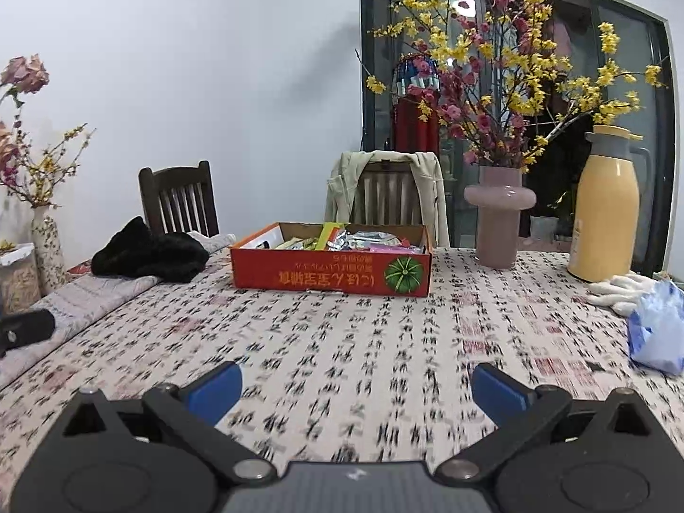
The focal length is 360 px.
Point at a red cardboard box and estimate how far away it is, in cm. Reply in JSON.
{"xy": [257, 267], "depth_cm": 54.7}
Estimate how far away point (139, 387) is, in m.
0.30
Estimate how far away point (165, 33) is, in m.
0.88
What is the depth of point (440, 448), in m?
0.24
